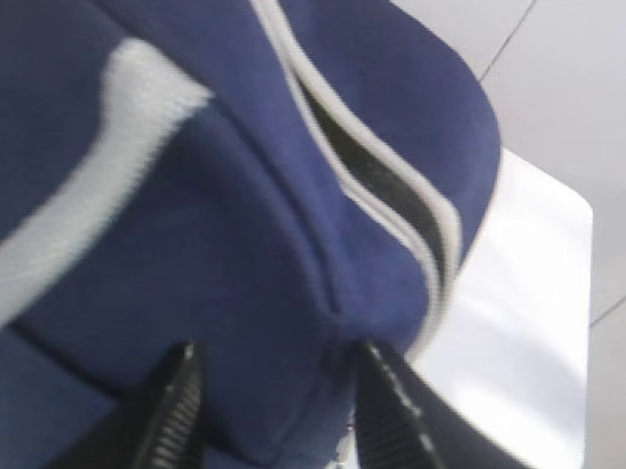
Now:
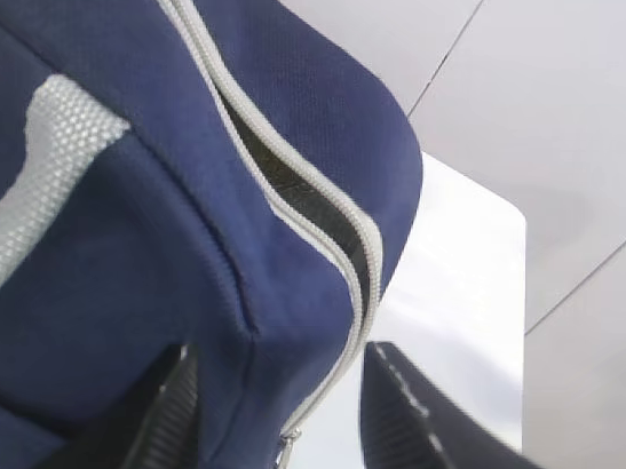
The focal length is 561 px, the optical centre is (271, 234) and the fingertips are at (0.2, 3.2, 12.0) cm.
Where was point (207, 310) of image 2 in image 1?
[286, 288]
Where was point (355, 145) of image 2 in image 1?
[430, 123]
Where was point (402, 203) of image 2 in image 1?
[478, 185]
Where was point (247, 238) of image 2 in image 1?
[324, 217]
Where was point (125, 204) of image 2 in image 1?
[205, 176]
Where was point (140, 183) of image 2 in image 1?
[220, 155]
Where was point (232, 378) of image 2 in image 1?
[311, 359]
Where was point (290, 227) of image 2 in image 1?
[362, 208]
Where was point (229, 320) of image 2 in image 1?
[310, 301]
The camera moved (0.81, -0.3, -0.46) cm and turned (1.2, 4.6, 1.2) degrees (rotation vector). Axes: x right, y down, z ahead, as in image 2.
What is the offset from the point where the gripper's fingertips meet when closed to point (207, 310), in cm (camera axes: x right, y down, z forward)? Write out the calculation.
In image 1: (286, 288)
Lens distortion: small
Without the rotation = (286, 288) rotated by (-1.2, -4.6, -1.2) degrees = (242, 300)
Disparity in x = 242 - 207 = 35 px
Pixels from centre = 242 - 271 = -29 px
Depth = (focal length · move right - pixels from centre · move ahead) / disparity = (561 · 0.81 - (-29) · (-0.46)) / 35 = (454.41 - 13.34) / 35 = 441.07 / 35 = 12.6 cm
Right of the camera = (x - centre x) · depth / focal length = (207 - 271) · 12.6 / 561 = -1.4 cm
Down from the camera = (y - centre y) · depth / focal length = (310 - 234) · 12.6 / 561 = 1.7 cm
Offset = (right, down, depth) - fingertips = (-1.4, 1.7, 12.6) - (0.2, 3.2, 12.0) = (-1.6, -1.5, 0.6) cm
Between the fingers? maybe
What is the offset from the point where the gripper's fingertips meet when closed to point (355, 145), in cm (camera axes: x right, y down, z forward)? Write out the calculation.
In image 1: (430, 123)
Lens distortion: small
Without the rotation = (430, 123) rotated by (-1.2, -4.6, -1.2) degrees = (380, 134)
Disparity in x = 380 - 355 = 25 px
Pixels from centre = 380 - 271 = 109 px
Depth = (focal length · move right - pixels from centre · move ahead) / disparity = (561 · 0.81 - 109 · (-0.46)) / 25 = (454.41 - (-50.14)) / 25 = 504.55 / 25 = 20.2 cm
Right of the camera = (x - centre x) · depth / focal length = (355 - 271) · 20.2 / 561 = 3.0 cm
Down from the camera = (y - centre y) · depth / focal length = (145 - 234) · 20.2 / 561 = -3.2 cm
Offset = (right, down, depth) - fingertips = (3.0, -3.2, 20.2) - (0.2, 3.2, 12.0) = (2.8, -6.4, 8.2) cm
Between the fingers? no
